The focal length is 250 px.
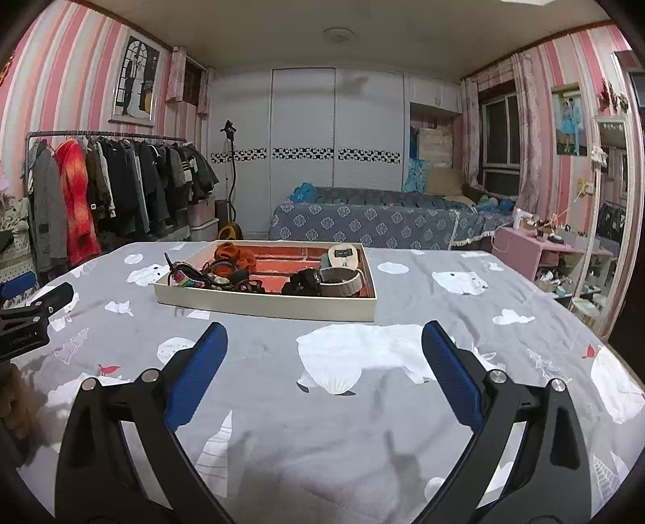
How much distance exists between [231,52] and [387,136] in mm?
2552

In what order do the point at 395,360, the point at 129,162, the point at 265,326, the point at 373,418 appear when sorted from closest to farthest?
the point at 373,418, the point at 395,360, the point at 265,326, the point at 129,162

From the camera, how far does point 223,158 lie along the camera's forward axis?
3332 mm

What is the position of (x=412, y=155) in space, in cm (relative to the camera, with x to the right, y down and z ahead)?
(135.5, -150.8, 334.1)

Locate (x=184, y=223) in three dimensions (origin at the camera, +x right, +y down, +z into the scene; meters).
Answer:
(-1.544, -0.375, 2.477)

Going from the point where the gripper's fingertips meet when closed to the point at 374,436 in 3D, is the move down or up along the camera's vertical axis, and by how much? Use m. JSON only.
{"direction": "down", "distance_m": 0.098}

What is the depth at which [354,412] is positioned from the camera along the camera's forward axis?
17.3cm

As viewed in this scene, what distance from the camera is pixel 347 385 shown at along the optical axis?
20.4 cm

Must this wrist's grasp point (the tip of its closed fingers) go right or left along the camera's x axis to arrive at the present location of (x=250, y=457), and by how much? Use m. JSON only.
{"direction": "left", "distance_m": 0.051}

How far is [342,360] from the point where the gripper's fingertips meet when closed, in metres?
0.129

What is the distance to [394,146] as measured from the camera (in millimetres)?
3243

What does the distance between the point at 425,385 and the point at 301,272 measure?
0.219m

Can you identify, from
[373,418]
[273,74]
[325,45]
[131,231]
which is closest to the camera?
[373,418]

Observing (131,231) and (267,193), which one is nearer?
(131,231)

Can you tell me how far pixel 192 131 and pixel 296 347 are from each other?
3716 millimetres

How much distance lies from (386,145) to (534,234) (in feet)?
8.233

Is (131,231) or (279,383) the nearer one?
(279,383)

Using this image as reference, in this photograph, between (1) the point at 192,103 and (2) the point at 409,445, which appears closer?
(2) the point at 409,445

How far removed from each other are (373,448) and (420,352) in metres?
0.130

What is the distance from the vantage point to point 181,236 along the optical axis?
2.339 m

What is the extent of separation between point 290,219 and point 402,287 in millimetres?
1269

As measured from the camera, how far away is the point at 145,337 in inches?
9.64

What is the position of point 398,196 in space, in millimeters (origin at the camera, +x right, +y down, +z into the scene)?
(1030, -819, 3200)

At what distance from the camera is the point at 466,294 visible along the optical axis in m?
0.353

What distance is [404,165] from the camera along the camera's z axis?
3333mm

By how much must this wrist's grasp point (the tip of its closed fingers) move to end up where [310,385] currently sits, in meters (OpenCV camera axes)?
(-0.012, 0.081, 0.076)

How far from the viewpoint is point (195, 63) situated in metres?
2.375
